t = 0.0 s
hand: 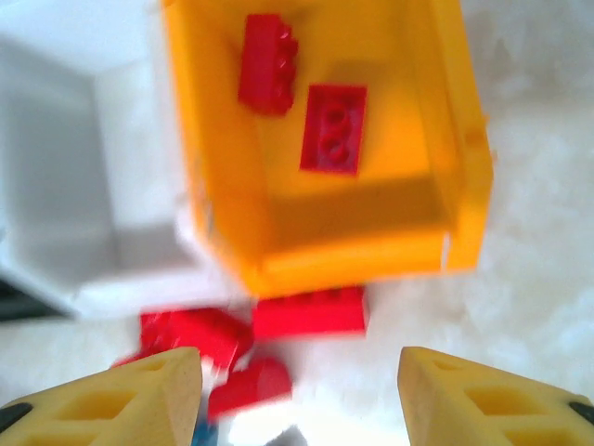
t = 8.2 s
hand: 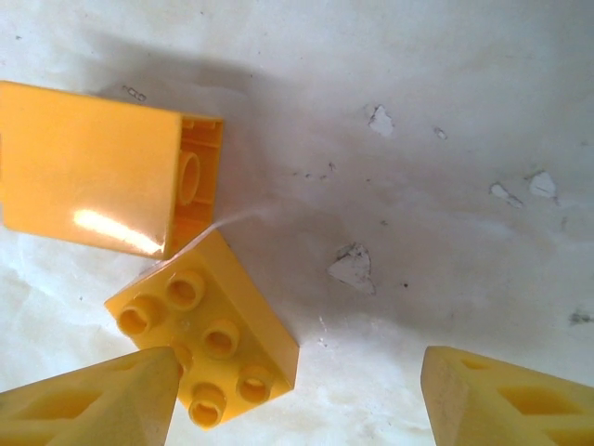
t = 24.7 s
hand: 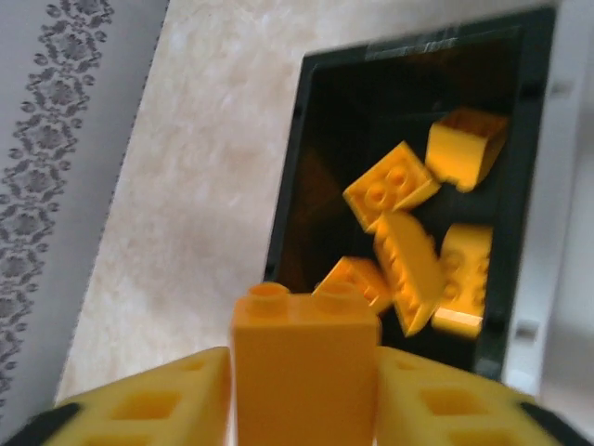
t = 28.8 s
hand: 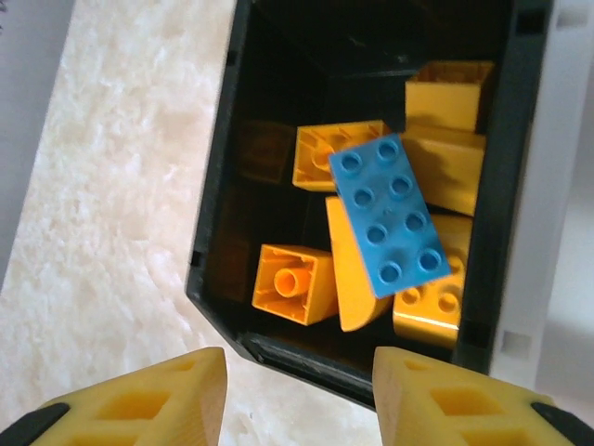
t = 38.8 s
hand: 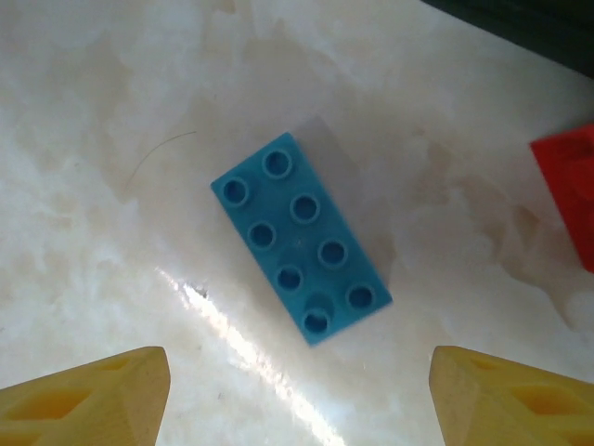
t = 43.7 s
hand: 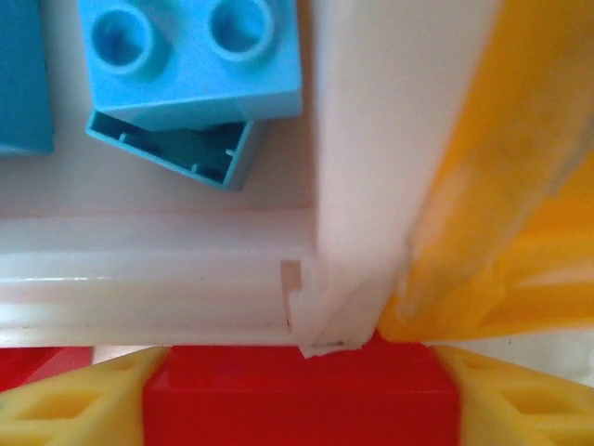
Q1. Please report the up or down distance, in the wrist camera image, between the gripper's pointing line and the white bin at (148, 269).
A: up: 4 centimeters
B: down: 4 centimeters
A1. A

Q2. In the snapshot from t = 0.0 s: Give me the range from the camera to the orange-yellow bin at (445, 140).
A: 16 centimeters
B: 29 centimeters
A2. A

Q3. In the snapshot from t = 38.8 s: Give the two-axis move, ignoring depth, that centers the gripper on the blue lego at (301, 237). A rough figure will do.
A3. right: 0 centimeters, then up: 2 centimeters

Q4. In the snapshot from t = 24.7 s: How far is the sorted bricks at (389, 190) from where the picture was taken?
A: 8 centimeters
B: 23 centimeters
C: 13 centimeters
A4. B

